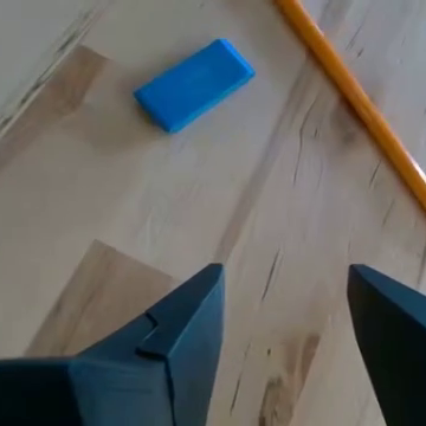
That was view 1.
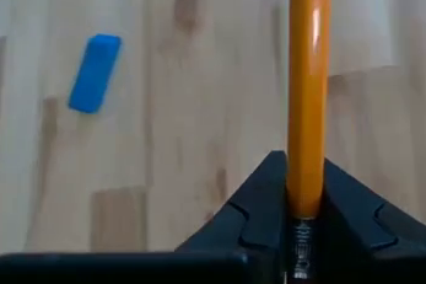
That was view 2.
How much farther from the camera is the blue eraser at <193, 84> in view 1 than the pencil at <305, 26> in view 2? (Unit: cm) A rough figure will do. 7 cm
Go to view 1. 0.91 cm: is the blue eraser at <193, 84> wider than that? Yep
